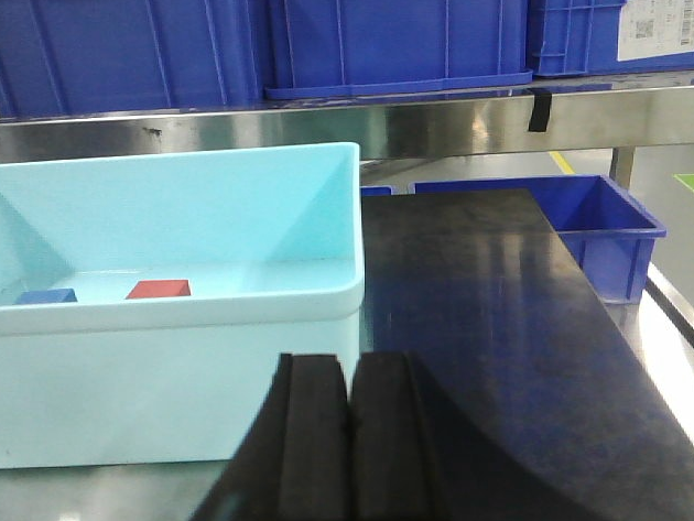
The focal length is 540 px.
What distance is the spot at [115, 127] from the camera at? 23.6 in, roughly.
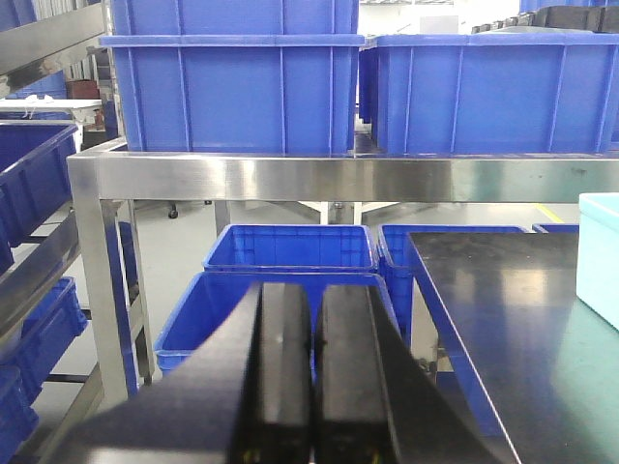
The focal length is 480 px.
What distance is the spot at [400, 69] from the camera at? 25.7 in, roughly.
